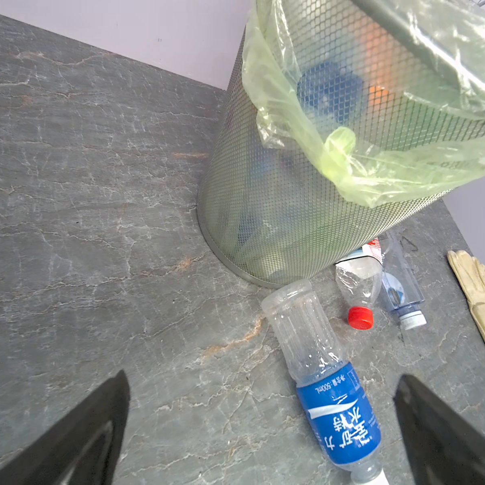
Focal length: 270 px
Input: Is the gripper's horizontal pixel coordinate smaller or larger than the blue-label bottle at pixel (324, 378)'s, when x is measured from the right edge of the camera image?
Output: Larger
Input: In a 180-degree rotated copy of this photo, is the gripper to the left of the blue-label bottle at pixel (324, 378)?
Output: No
